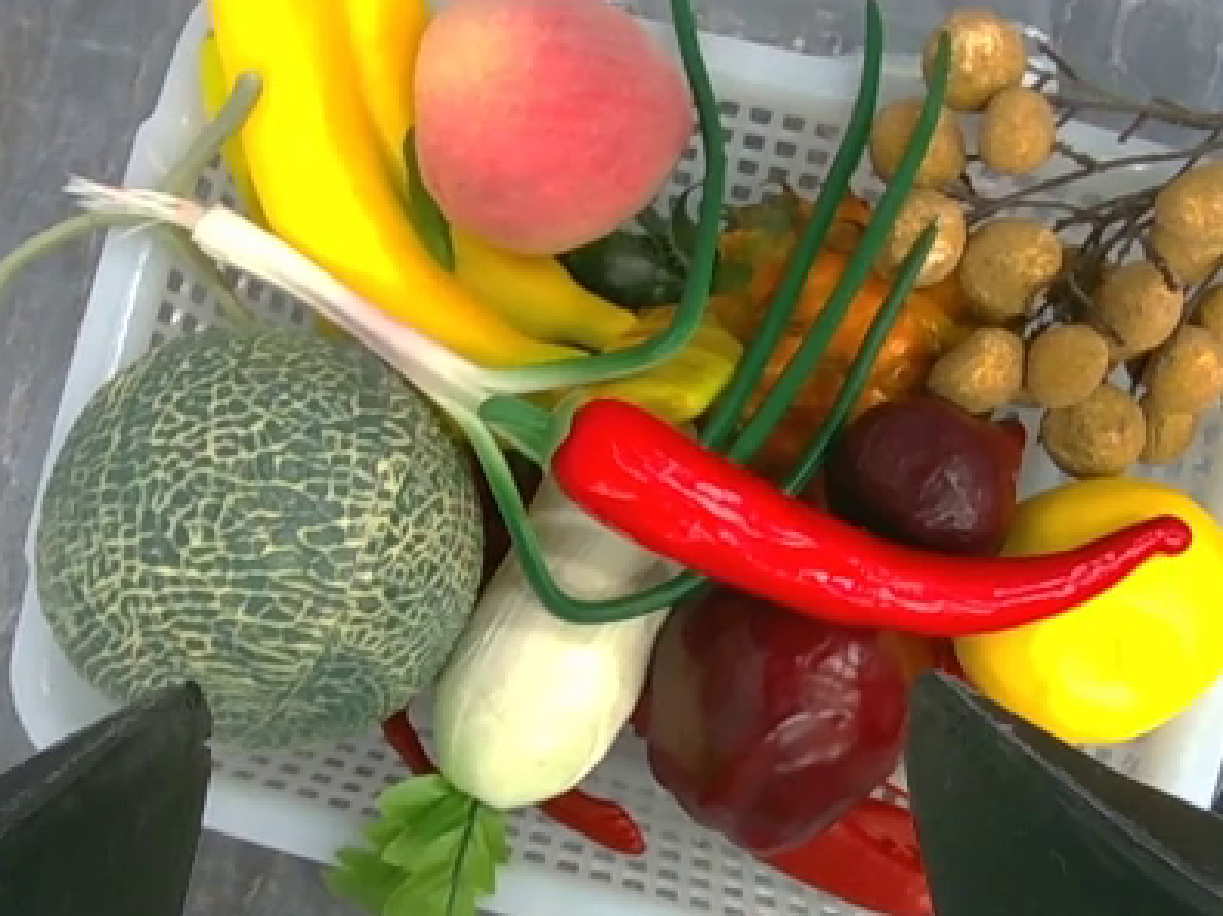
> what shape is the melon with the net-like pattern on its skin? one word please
round
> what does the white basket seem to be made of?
white plastic
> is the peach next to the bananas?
yes, the peach is right beside the bananas.
> To grasp the peach at <549, 106>, what opening width is needed in centimeters? Roughly is fine.
I'd estimate 7cm.
